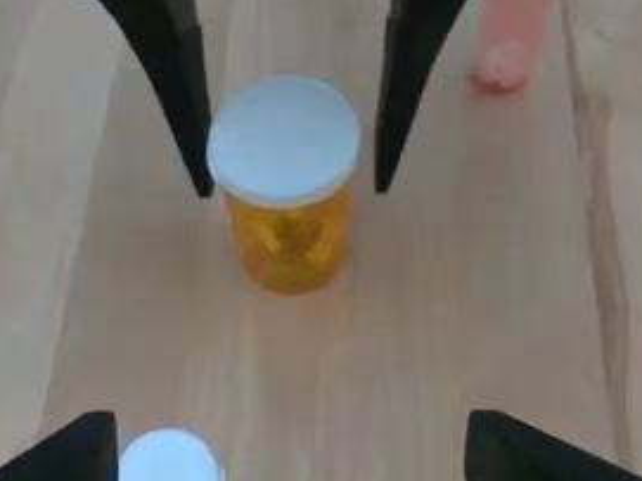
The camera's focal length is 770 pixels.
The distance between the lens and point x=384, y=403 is 25.4 cm.
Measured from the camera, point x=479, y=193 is 29.7 cm away.
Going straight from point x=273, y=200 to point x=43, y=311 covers 10.9 cm.
